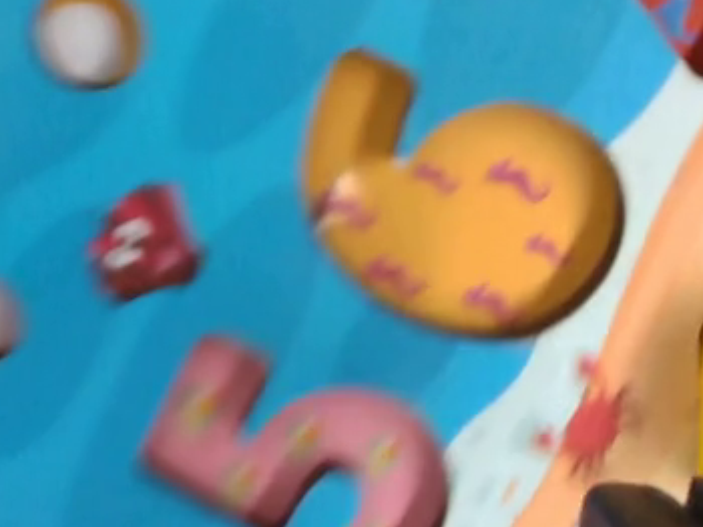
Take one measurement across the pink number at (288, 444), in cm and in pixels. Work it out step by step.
True size ≈ 3.9 cm
Edges: (173, 382), (438, 525)
Size in the image = √((438 − 173)² + (525 − 382)²) = 301 px
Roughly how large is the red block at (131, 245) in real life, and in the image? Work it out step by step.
True size ≈ 1.2 cm
Edges: (93, 259), (184, 227)
Size in the image = √((184 − 93)² + (259 − 227)²) = 96 px
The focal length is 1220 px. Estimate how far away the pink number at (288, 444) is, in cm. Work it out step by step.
Distance from the camera = focal length × true size ÷ size in the image = 1220 × 3.9 ÷ 301 = 15.8 cm
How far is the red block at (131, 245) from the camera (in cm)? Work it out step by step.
Distance from the camera = focal length × true size ÷ size in the image = 1220 × 1.2 ÷ 96 = 15.2 cm
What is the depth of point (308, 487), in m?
0.16
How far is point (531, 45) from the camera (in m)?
0.14
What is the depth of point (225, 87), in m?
0.14
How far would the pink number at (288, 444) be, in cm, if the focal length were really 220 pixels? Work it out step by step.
Distance from the camera = focal length × true size ÷ size in the image = 220 × 3.9 ÷ 301 = 2.9 cm
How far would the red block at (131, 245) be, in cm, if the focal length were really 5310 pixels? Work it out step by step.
Distance from the camera = focal length × true size ÷ size in the image = 5310 × 1.2 ÷ 96 = 66.4 cm
